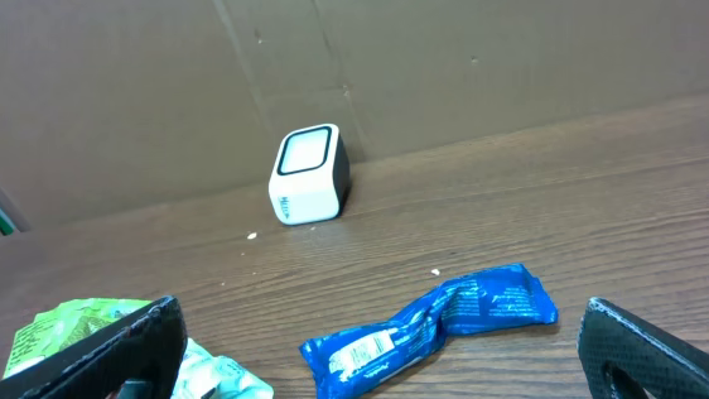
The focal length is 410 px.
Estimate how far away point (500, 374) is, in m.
0.27
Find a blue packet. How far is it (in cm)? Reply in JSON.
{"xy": [491, 299], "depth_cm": 29.9}
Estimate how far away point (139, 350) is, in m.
0.08
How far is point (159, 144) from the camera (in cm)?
72.0
